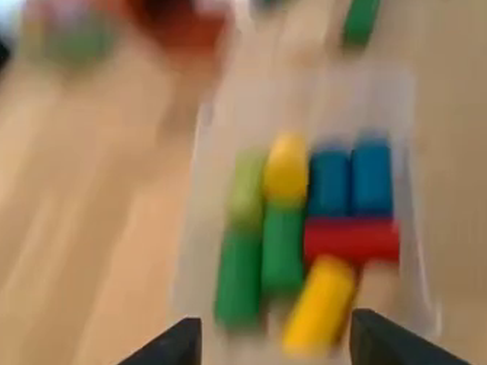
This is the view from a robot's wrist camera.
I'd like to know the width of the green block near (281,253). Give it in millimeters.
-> 26 mm
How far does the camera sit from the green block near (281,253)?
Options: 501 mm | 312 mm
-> 312 mm
